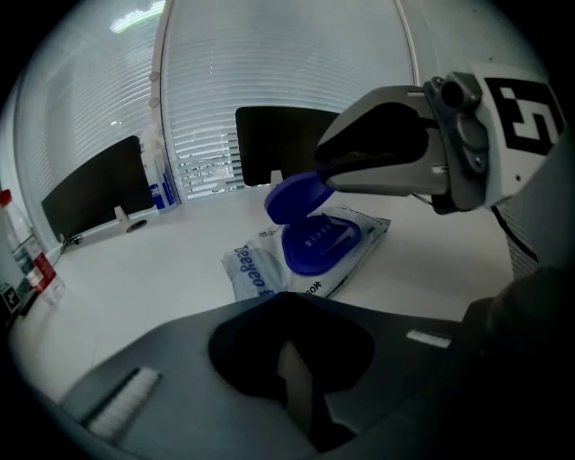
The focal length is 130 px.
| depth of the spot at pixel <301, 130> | 36.0 cm |
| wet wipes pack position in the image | <260, 269> |
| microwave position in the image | microwave not found |
